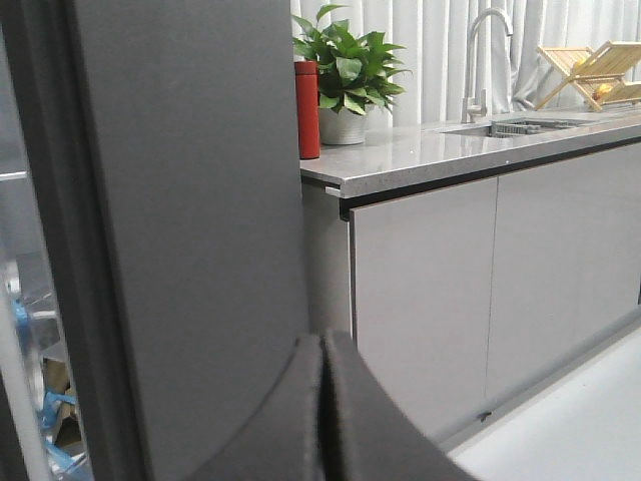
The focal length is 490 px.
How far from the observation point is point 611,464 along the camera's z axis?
5.099 ft

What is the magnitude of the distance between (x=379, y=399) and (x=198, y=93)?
718mm

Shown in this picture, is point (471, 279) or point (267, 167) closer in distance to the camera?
point (267, 167)

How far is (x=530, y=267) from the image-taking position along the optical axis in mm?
1557

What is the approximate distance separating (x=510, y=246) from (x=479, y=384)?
17.34 inches

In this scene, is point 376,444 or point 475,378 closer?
point 376,444

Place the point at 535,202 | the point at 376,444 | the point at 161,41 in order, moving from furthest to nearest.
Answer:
the point at 535,202 → the point at 161,41 → the point at 376,444

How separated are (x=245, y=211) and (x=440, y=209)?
0.566 metres

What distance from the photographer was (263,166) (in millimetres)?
843

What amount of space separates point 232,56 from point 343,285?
541mm

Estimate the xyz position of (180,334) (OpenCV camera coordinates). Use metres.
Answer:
(-0.208, 0.161, 0.756)

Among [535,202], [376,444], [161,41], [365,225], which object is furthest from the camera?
[535,202]

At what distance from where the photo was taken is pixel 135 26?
2.149 ft

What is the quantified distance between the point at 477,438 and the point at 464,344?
1.457 ft

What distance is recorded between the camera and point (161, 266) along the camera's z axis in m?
0.718

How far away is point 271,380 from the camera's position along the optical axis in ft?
3.021

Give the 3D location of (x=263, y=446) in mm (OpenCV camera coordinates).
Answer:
(-7, 30, 69)

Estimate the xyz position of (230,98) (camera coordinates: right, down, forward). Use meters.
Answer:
(-0.136, -0.205, 0.781)

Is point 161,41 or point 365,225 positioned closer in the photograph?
point 161,41

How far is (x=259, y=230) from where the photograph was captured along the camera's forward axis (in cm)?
85.6

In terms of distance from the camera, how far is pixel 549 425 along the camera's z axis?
66.79 inches

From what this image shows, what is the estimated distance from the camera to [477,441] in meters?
1.626
